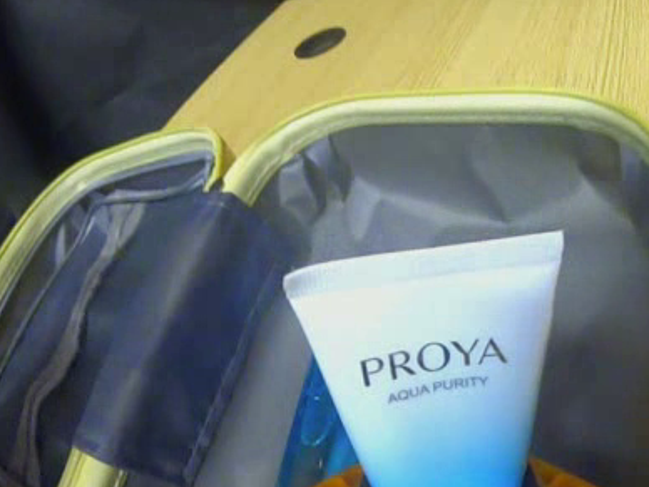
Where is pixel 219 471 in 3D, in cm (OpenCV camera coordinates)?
(-5.9, 12.9, 24.9)

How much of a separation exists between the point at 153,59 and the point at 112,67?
55mm

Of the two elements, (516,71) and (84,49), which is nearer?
(516,71)

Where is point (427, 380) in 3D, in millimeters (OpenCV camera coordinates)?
(19, 30, 98)

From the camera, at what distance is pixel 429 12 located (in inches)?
18.83

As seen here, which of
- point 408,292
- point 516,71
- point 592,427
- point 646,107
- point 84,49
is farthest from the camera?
point 84,49

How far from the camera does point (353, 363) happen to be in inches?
3.92

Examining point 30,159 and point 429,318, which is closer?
point 429,318

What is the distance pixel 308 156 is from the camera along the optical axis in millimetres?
314

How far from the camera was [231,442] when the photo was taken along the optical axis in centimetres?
25.8

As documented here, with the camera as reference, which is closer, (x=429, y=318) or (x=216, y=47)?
(x=429, y=318)

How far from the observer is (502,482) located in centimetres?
11.0

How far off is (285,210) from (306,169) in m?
0.031

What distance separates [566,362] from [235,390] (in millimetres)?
168

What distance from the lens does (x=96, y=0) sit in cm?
56.2

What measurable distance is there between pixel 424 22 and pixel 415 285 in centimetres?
46.1

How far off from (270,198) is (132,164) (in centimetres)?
10.0

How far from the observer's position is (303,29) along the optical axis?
1.802 feet

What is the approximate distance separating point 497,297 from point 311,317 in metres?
0.034

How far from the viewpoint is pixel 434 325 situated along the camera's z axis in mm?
94

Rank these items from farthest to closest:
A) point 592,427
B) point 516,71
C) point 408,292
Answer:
1. point 516,71
2. point 592,427
3. point 408,292

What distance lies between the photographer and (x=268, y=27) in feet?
1.949

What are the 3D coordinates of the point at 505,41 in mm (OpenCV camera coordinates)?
(147, -197, 408)
